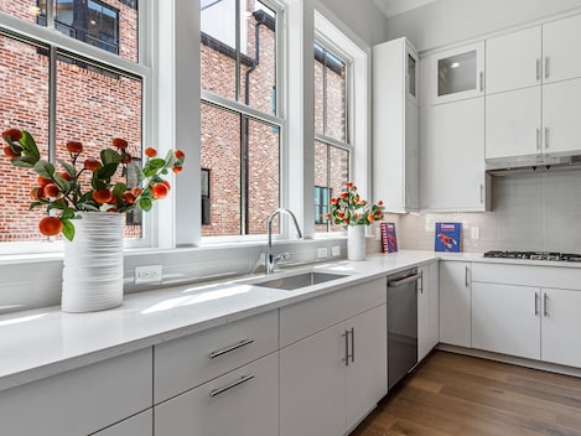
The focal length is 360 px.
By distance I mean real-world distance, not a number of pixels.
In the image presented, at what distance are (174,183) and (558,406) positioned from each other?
8.76 ft

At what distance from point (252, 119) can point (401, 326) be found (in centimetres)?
174

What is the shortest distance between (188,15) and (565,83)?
9.33 ft

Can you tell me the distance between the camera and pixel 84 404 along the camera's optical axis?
88 cm

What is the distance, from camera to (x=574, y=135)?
2741 mm

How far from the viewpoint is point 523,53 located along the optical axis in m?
2.97

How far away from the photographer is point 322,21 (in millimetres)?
2938

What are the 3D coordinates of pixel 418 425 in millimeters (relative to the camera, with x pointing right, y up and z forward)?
(743, -1202, 2034)

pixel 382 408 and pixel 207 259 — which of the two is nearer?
pixel 207 259

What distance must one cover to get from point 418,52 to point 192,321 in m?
3.49

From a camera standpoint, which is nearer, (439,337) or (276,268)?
(276,268)

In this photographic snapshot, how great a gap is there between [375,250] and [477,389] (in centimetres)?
143

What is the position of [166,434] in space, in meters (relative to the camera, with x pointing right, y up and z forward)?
(-0.35, -0.61, 1.04)

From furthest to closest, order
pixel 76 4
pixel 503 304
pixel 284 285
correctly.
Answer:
pixel 503 304, pixel 284 285, pixel 76 4

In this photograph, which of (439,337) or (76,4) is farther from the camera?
(439,337)

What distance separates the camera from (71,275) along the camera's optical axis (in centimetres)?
127

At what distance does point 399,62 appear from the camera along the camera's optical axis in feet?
10.9

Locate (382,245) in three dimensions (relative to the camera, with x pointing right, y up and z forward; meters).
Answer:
(0.90, -0.27, 3.47)

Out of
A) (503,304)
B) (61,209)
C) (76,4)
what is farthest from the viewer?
(503,304)

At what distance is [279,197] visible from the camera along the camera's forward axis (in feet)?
8.86

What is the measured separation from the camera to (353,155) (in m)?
3.52

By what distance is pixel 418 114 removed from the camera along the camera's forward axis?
355 cm

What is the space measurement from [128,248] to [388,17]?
3.51 meters
